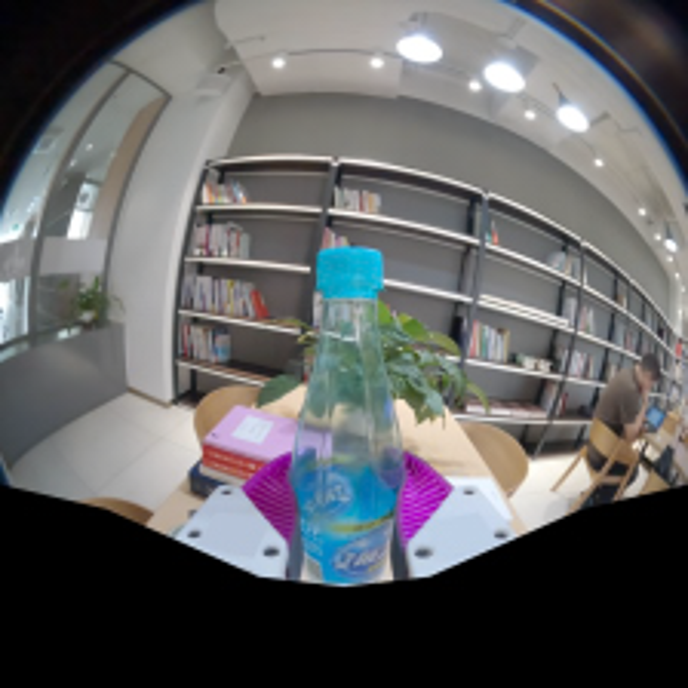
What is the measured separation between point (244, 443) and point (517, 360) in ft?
7.166

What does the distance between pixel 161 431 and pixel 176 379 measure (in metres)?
0.541

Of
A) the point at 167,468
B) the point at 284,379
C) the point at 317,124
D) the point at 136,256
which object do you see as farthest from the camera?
the point at 317,124

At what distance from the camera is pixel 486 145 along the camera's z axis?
1704mm

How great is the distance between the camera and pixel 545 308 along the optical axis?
74.84 inches

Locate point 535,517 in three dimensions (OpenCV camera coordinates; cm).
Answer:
(126.2, 115.3, 109.7)

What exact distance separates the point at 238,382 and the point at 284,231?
1.304 m

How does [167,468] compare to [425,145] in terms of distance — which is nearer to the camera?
[167,468]

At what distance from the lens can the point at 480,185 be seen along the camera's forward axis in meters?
1.806

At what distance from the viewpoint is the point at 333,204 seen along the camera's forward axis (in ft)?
5.801

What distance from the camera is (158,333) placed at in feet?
5.775

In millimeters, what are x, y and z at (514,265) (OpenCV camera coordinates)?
(1424, -652, 1859)

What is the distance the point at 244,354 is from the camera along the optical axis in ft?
7.049

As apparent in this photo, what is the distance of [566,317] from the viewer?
5.827 ft

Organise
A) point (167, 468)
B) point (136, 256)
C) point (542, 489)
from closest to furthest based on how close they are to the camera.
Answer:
1. point (167, 468)
2. point (542, 489)
3. point (136, 256)

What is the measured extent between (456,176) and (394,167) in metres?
0.672

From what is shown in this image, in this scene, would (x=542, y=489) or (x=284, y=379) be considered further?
(x=542, y=489)

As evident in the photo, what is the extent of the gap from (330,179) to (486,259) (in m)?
1.351

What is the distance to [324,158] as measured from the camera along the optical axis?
158.8cm

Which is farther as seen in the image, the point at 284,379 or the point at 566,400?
the point at 566,400

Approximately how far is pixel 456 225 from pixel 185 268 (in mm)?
2189

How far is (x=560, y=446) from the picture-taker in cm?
202.6

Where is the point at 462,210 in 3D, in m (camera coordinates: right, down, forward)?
(0.951, -1.079, 1.837)
